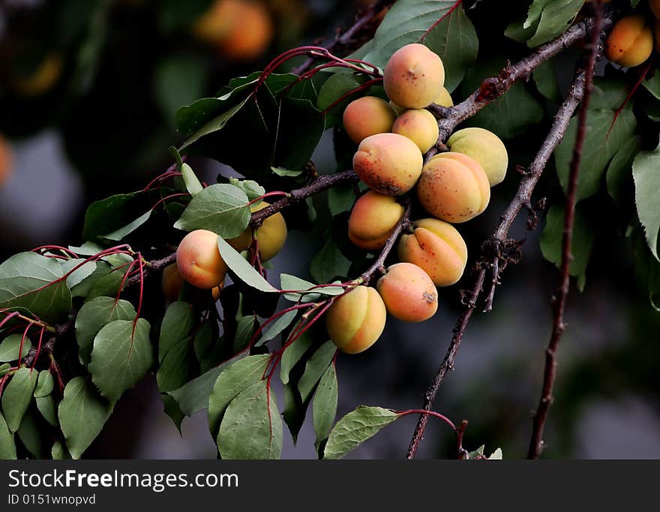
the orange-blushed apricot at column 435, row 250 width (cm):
4.0
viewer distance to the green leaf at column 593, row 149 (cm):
82.7
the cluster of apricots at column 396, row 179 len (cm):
19.0
